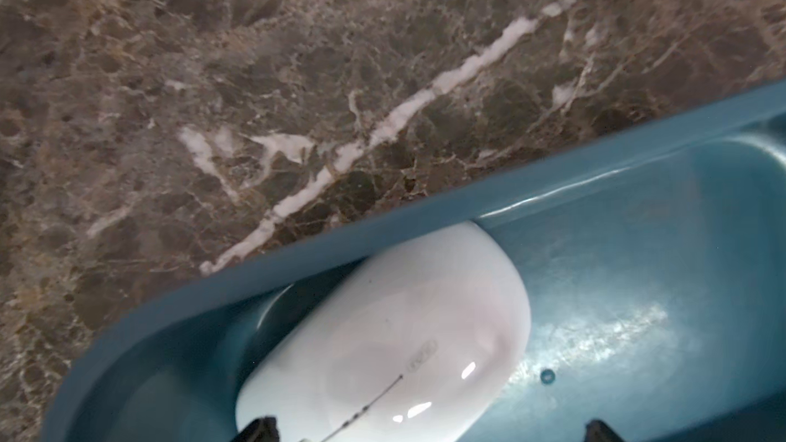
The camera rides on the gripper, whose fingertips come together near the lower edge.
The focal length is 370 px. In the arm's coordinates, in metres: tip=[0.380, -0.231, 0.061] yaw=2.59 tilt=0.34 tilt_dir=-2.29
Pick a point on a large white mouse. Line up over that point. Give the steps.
Large white mouse: pixel (403, 355)
Going straight down, the gripper lands at: (425, 408)
Offset right in the image ≈ -0.007 m
Offset up in the image ≈ 0.015 m
Image right, in the arm's axes = (cos(yaw), sin(yaw)) = (cos(2.59), sin(2.59)) = (-0.852, 0.524)
Image up, in the arm's axes = (-sin(yaw), cos(yaw)) = (-0.524, -0.852)
Move = offset right · image right + offset up · image up = -0.007 · (-0.852, 0.524) + 0.015 · (-0.524, -0.852) = (-0.002, -0.016) m
New position = tip + move = (0.380, -0.231) + (-0.002, -0.016) = (0.378, -0.247) m
Distance to move = √((-0.002)² + (-0.016)²) = 0.016 m
Lined up already (within 0.02 m)? 0.016 < 0.02, so yes
